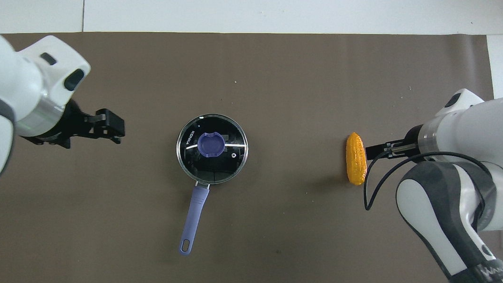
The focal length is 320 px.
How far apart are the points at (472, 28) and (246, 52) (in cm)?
64.1
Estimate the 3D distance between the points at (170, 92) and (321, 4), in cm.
49.6
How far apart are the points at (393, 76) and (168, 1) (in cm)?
65.6
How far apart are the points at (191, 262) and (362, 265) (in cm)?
44.2
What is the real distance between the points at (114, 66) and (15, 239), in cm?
52.5
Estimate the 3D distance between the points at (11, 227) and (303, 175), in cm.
77.4
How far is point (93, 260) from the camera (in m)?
0.83
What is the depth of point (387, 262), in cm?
83.5
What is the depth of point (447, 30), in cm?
90.2
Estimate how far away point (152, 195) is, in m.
0.85
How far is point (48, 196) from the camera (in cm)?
84.5
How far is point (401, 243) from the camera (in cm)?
84.0
